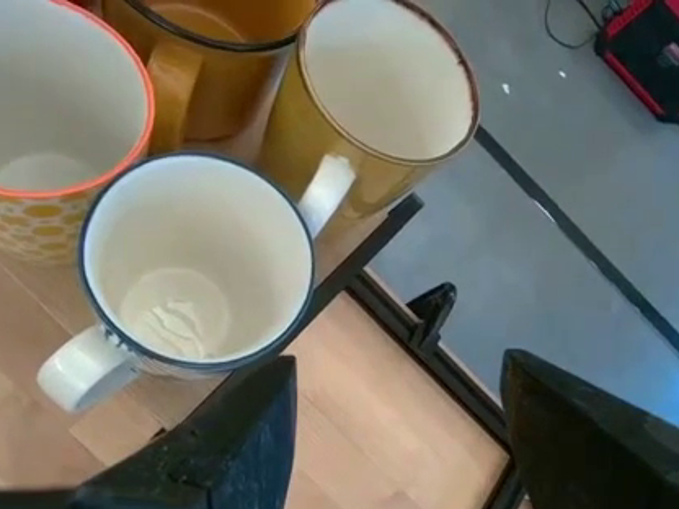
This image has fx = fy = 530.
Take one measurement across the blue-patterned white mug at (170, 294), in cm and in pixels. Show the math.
Physical size ≈ 8.1 cm
Opposite edges: (137, 166), (192, 378)
Size in pixels = √((192 - 137)² + (378 - 166)²) = 219 px
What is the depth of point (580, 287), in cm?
186.0
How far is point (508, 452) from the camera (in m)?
0.52
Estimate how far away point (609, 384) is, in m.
1.80
